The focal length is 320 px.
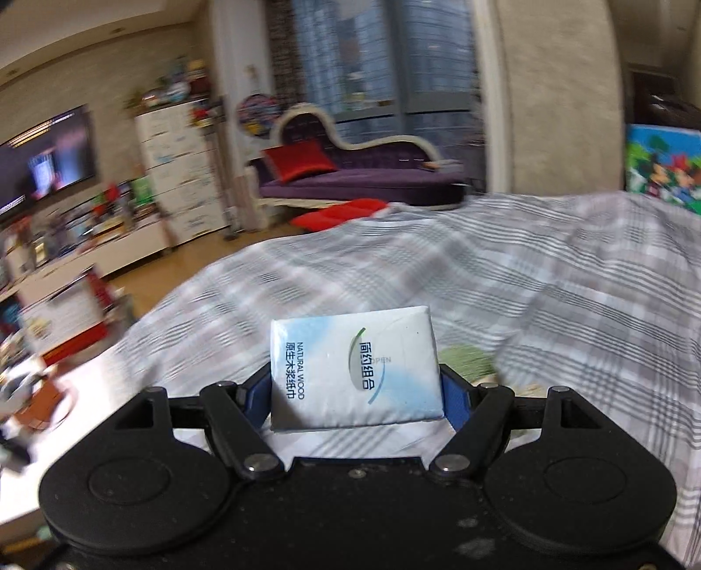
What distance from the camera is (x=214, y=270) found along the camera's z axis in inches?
26.17

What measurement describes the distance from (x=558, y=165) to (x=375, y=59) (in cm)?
182.8

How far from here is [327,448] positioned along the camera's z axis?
0.945 feet

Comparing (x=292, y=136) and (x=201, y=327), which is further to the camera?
(x=292, y=136)

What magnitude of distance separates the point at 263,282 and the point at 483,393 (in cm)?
53.7

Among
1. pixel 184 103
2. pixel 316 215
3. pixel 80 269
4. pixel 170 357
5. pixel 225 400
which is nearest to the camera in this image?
pixel 225 400

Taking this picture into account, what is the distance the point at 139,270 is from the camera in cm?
216.1

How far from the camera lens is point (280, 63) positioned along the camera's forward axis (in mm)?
2089

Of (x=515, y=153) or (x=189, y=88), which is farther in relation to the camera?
(x=189, y=88)

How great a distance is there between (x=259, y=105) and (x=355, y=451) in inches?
101.35

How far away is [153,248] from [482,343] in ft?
8.49

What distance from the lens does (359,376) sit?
114 millimetres

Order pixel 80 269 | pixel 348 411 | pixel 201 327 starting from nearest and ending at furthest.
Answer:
pixel 348 411, pixel 201 327, pixel 80 269

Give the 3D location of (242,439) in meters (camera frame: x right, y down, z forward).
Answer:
(-0.025, 0.033, 0.063)

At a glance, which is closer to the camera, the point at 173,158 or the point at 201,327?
the point at 201,327

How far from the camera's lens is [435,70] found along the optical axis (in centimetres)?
175.7

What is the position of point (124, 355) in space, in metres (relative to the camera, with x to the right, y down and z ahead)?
(-0.529, 0.153, 0.587)

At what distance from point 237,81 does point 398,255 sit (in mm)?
2345

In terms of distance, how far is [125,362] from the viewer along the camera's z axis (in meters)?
0.57

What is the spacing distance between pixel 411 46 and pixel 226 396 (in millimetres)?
2354

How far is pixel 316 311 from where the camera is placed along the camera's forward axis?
1.582ft

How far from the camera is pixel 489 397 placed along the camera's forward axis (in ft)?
0.28

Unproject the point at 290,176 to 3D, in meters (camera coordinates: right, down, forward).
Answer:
(-0.437, -0.708, 1.971)
